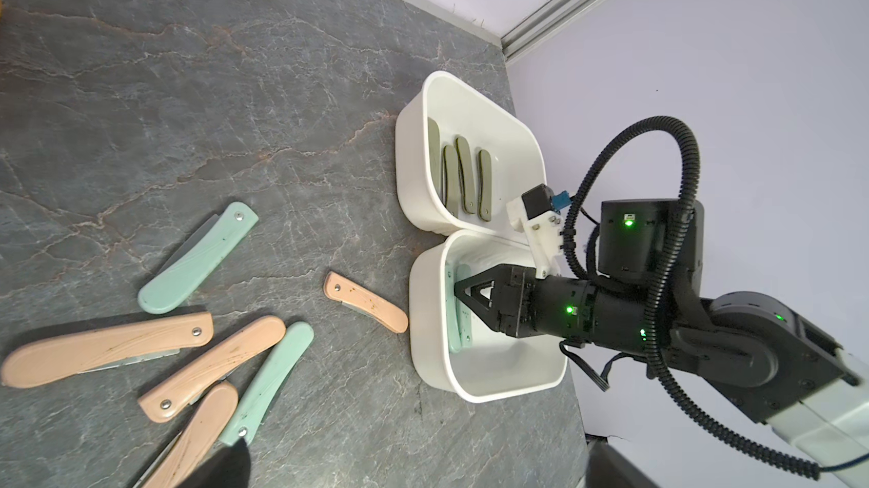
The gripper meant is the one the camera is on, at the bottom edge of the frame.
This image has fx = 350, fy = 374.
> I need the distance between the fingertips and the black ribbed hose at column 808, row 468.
26.1 centimeters
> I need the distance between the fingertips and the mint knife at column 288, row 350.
20.8 centimeters
